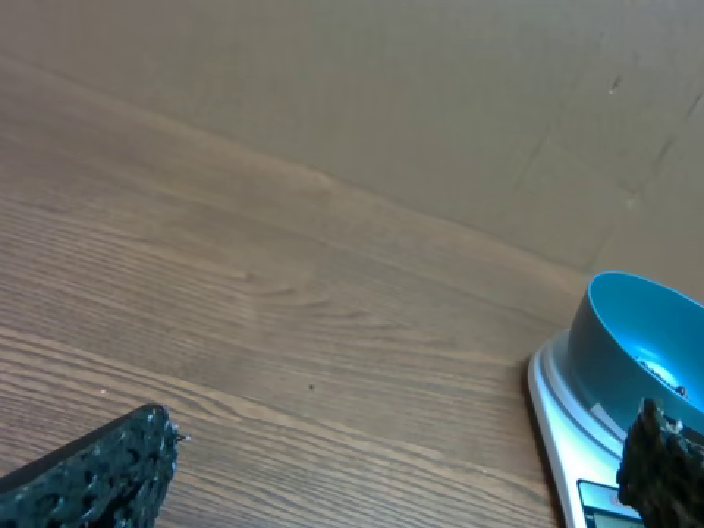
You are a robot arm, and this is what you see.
Taken left-right from the claw, the blue bowl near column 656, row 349 is located 21.9 cm to the right.
Aligning the claw with the white scale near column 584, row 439 in the gripper's own frame takes 12.5 cm to the right and 18.4 cm down.
Depth-wise, along the approach, the white scale lies in front of the fingers by 17.5 cm.
The forward distance from the fingertips along the approach axis to the blue bowl is 27.1 cm.
